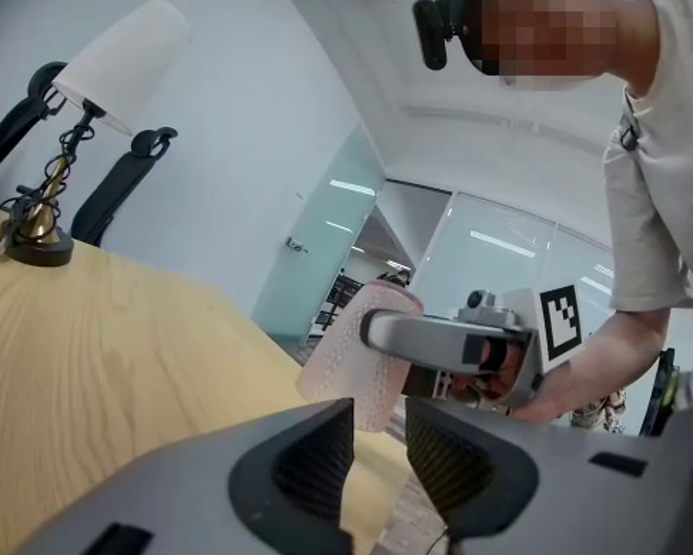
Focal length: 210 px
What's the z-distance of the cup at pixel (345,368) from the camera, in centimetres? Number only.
12.9
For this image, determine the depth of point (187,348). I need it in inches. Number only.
9.2
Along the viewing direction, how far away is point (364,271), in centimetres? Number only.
402.6
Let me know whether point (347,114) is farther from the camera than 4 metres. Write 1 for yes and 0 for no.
0
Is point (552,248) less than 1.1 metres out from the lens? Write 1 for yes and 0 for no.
0
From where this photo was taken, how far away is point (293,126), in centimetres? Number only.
151.1
